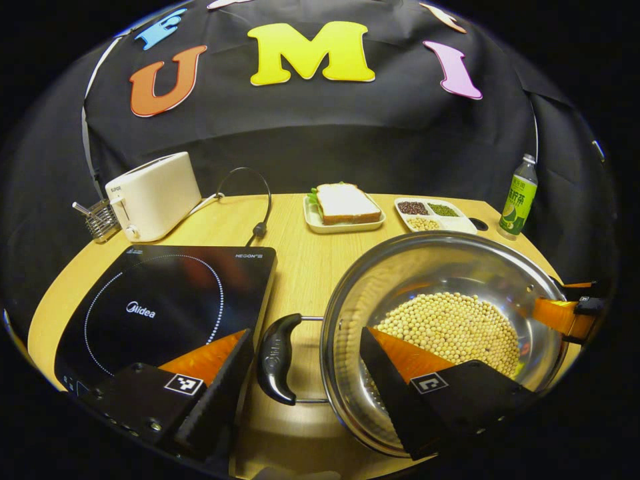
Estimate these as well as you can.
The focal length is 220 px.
How far is the spot at (403, 188) from me, looking through this camera? Use cm. Digits only. Answer: 59.8
How far is the spot at (443, 307) from me, looking through this camera? Use cm. Digits only. Answer: 20.6
How far is the spot at (132, 283) from me, looking through this camera? Use cm. Digits only. Answer: 18.0
How far is the spot at (202, 316) from me, looking through this camera? Use cm. Digits only. Answer: 16.1
How far is the spot at (131, 271) from me, looking through this camera? Use cm. Digits only. Answer: 19.7
How far is the spot at (210, 174) from me, looking through this camera? Use cm. Digits only. Answer: 53.9
Give me the range from the camera to the spot at (464, 295). Use cm. Digits only. Answer: 21.5
